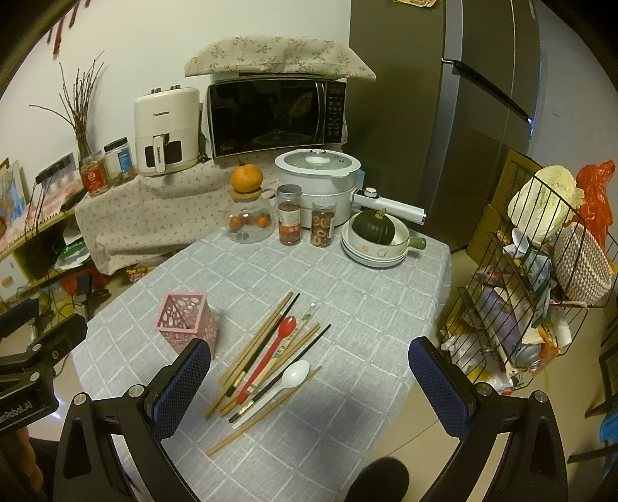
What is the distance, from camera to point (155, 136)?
0.528 metres

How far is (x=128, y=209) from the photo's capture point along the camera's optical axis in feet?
2.010

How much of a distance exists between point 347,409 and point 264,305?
0.250m

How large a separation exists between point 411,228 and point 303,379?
620 mm

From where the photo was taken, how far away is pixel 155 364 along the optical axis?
34.1 centimetres

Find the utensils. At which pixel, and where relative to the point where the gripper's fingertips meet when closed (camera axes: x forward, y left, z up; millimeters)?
[274,356], offset (240, 60, -102)

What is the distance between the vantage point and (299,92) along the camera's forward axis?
0.580m

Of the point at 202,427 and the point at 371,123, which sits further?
the point at 371,123

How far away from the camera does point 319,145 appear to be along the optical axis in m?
0.755

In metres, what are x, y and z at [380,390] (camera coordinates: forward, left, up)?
(0.339, -0.113, -0.192)

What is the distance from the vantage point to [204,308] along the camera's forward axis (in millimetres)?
336

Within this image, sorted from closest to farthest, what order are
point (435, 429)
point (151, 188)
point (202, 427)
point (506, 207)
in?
point (202, 427) → point (435, 429) → point (151, 188) → point (506, 207)

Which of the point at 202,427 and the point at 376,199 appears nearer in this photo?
the point at 202,427

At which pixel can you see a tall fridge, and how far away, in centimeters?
[444,116], 51.0 centimeters

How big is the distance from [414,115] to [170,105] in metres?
0.778

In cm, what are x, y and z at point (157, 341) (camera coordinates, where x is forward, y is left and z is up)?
(37.4, 29.3, -13.6)

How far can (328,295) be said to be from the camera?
0.485 metres

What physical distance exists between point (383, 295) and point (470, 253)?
868 millimetres

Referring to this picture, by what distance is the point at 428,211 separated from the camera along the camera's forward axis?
2.358 feet
